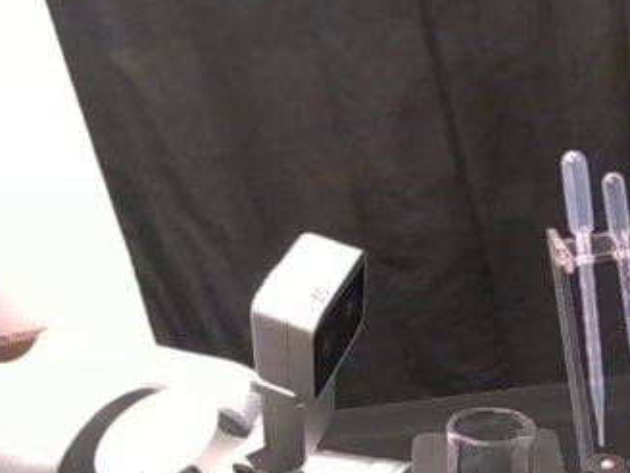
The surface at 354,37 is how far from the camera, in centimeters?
Its depth is about 119 cm.

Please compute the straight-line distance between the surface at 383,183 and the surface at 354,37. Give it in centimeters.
Estimated: 24 cm.

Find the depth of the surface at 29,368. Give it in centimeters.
It's roughly 46 cm from the lens.

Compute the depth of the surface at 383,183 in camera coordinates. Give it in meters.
Approximately 1.23 m.

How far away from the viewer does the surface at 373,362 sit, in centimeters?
About 133 cm from the camera.

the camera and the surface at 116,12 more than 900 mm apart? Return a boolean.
True

